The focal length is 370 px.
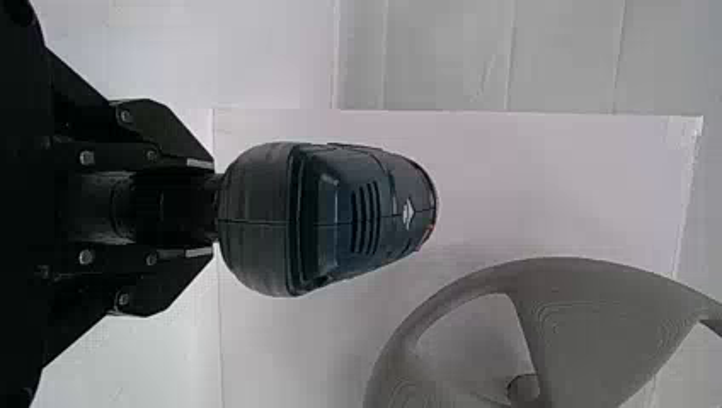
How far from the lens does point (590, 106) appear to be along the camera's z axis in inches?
32.85

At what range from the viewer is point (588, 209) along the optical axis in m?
0.30

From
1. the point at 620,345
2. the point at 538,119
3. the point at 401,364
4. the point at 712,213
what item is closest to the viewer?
the point at 620,345

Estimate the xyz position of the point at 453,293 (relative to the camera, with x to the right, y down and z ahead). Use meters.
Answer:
(0.065, 0.060, 0.254)

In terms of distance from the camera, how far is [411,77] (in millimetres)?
869

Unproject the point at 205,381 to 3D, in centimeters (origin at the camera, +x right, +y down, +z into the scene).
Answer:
(-14.8, 16.7, 34.8)

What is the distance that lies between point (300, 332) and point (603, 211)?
0.29 metres

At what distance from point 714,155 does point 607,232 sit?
785 mm

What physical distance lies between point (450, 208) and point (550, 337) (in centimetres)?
12.7

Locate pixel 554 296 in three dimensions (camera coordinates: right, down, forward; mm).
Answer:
(119, 55, 223)

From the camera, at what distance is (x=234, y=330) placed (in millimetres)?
359

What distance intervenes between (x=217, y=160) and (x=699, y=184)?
1016 millimetres

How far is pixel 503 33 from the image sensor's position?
835mm

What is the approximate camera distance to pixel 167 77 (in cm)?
27.1

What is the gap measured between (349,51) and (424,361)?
778mm

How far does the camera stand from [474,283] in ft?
0.82

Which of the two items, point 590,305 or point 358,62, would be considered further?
point 358,62

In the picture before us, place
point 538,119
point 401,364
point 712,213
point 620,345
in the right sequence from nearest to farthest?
point 620,345 → point 401,364 → point 538,119 → point 712,213

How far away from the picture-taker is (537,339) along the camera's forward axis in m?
0.23

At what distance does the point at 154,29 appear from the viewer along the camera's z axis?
0.839ft

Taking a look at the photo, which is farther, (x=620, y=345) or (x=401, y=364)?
(x=401, y=364)

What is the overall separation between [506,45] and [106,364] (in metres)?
0.92
